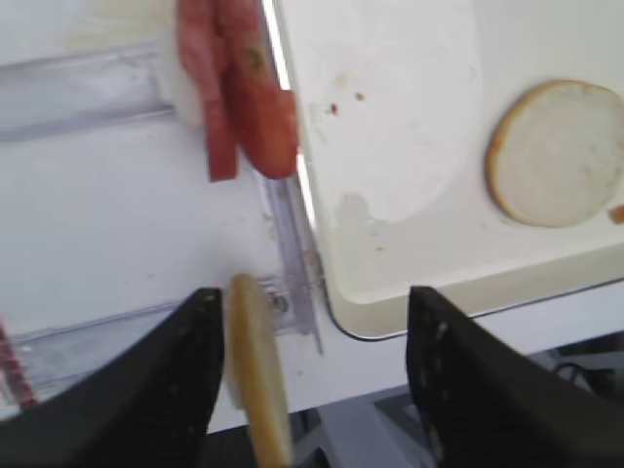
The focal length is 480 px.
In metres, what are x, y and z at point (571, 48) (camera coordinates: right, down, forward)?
(0.142, -0.090, 0.265)

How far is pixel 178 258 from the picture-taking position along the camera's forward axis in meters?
0.270

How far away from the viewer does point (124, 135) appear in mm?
242

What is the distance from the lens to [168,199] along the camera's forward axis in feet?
0.845

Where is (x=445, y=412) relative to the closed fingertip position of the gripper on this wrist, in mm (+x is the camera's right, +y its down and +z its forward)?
(24, 11, -28)

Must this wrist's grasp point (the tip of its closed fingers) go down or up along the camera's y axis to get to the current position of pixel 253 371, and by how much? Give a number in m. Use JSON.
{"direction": "down", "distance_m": 0.039}

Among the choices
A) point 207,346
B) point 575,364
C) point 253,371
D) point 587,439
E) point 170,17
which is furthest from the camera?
point 575,364

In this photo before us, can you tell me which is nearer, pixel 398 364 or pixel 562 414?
pixel 562 414

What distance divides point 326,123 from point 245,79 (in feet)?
0.250

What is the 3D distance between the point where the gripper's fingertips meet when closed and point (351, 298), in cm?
17.9

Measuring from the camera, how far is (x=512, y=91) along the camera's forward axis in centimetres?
26.8

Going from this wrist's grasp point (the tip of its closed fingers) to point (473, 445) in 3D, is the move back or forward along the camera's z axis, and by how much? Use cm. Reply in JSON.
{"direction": "back", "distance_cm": 4.3}

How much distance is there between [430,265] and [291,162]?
0.466 ft

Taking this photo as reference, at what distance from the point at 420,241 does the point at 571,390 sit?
0.729ft

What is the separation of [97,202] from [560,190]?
0.856 ft

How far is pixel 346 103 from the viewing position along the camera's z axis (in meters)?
0.256

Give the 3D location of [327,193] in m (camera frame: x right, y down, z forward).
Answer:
(0.008, -0.010, 0.271)

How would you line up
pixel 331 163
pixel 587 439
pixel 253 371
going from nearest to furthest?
pixel 587 439 < pixel 253 371 < pixel 331 163

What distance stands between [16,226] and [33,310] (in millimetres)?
50

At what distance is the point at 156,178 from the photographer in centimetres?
25.3

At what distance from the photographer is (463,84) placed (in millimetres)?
262

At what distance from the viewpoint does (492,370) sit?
0.078 meters

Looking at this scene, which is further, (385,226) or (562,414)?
(385,226)

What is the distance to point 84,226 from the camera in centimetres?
25.5

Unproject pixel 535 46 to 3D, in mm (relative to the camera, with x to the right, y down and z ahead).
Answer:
(121, -90, 262)

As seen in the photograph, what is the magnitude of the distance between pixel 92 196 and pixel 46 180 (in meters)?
0.022
